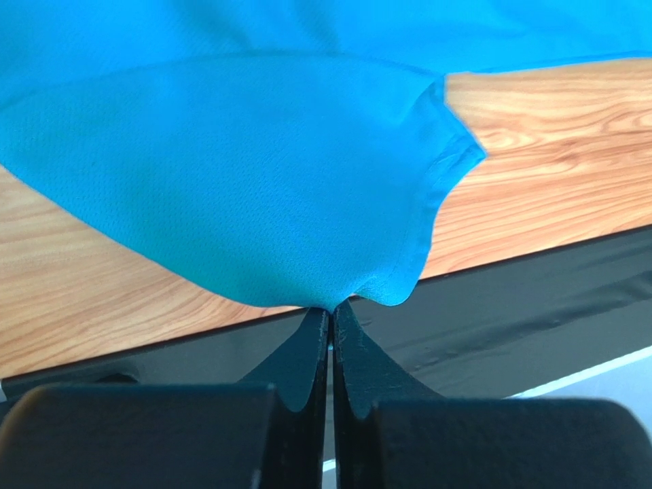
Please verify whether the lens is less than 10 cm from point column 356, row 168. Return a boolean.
False
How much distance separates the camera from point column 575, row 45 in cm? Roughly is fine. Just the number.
22
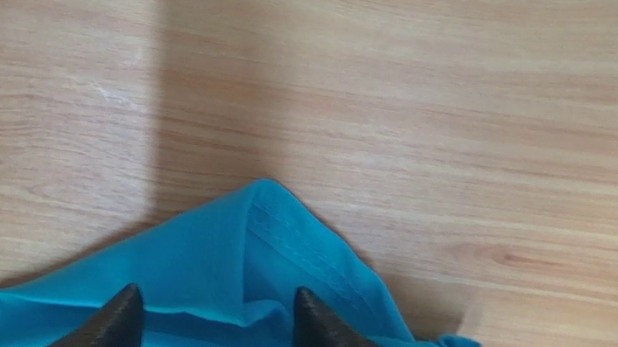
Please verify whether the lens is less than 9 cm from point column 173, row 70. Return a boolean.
False
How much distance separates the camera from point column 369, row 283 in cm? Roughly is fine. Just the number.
18
